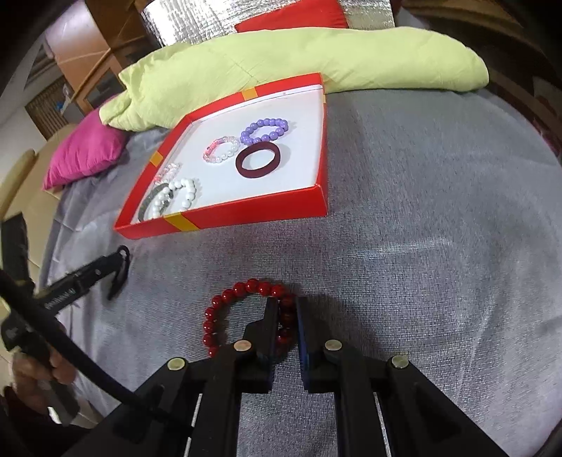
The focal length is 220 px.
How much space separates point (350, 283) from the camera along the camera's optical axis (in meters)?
0.124

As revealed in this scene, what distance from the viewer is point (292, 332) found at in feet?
0.391

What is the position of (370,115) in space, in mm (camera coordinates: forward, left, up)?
(209, -102, 160)

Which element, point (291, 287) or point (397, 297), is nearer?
point (397, 297)

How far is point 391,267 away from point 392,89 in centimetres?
30.7

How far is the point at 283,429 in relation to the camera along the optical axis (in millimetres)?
93

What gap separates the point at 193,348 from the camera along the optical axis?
0.435ft

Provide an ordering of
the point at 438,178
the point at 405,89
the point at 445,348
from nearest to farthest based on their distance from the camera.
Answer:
the point at 445,348 → the point at 438,178 → the point at 405,89

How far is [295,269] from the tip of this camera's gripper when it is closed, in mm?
26

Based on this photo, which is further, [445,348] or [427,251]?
[427,251]

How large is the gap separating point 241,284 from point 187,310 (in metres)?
0.053

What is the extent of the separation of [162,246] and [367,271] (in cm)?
19.2

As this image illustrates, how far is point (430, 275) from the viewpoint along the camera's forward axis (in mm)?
109

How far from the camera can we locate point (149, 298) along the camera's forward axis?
6.63 inches

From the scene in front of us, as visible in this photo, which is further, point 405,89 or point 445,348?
point 405,89

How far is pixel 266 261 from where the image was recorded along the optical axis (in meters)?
0.149

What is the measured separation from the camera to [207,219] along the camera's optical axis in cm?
17.0

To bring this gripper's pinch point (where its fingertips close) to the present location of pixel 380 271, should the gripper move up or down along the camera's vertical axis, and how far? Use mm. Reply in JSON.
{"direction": "up", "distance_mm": 22}

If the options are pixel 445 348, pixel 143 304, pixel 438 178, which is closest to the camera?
pixel 445 348

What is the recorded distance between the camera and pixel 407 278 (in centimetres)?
11.4

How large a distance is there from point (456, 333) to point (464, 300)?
0.069 ft

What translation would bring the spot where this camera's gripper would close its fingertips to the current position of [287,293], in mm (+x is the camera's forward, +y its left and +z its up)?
(2, -1, 9)

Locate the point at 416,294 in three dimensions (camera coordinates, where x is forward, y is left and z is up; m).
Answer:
(0.107, -0.077, -0.027)

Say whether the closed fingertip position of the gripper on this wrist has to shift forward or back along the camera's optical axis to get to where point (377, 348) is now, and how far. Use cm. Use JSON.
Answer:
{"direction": "back", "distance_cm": 2.8}

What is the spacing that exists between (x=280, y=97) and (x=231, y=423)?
0.371 metres

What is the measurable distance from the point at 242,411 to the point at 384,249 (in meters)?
0.136

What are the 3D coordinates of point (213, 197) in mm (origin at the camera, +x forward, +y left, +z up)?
(199, 70, 49)
